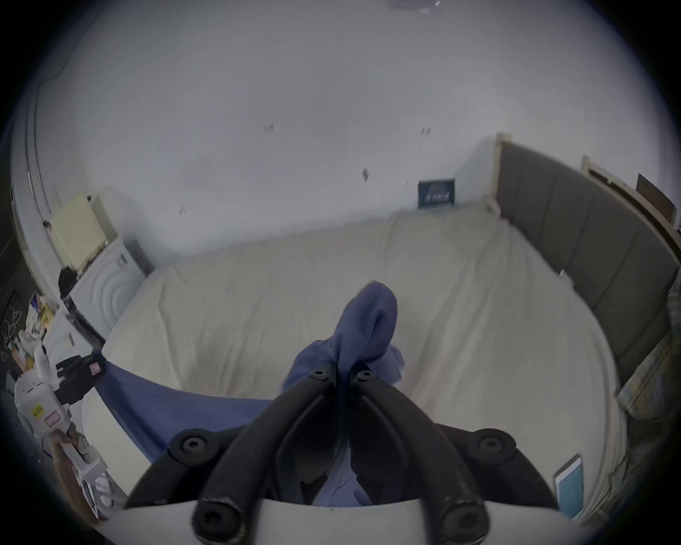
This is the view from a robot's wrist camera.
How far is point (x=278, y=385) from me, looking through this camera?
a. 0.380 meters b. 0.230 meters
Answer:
a
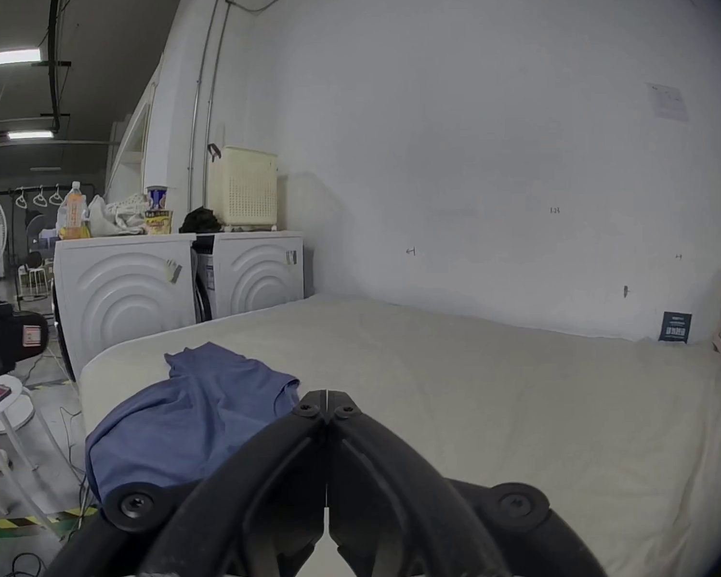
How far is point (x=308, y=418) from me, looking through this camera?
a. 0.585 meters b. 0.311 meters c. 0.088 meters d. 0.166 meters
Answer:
c
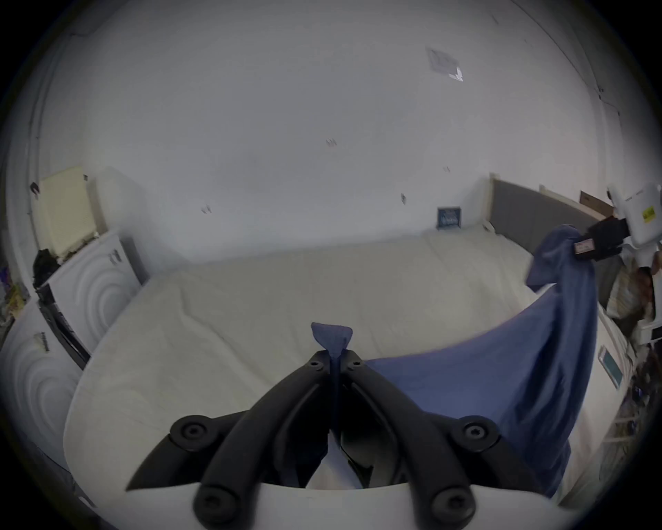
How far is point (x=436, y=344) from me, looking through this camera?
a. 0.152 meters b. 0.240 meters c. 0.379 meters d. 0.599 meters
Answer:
c
